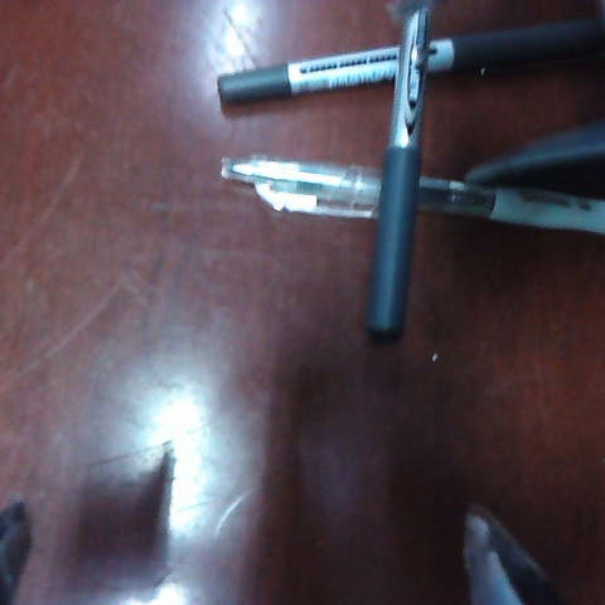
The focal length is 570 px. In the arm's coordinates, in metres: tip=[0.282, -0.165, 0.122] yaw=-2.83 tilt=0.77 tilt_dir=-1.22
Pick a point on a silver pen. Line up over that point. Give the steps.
Silver pen: pixel (322, 189)
Spot straight below the gripper: (278, 499)
Offset right in the image ~ 0.011 m
Offset up in the image ~ 0.095 m
Image right, in the arm's axes = (cos(yaw), sin(yaw)) = (cos(-2.83), sin(-2.83)) = (-0.952, -0.307)
Image up, in the arm's axes = (-sin(yaw), cos(yaw)) = (0.307, -0.952)
Move = offset right * image right + offset up * image up = 0.011 * (-0.952, -0.307) + 0.095 * (0.307, -0.952) = (0.019, -0.094) m
Goal = tip + move = (0.282, -0.165) + (0.019, -0.094) = (0.301, -0.259) m
Distance to move = sqrt(0.019**2 + (-0.094)**2) = 0.096 m
Lined up before moving (within 0.02 m)? 0.096 >= 0.02, so no
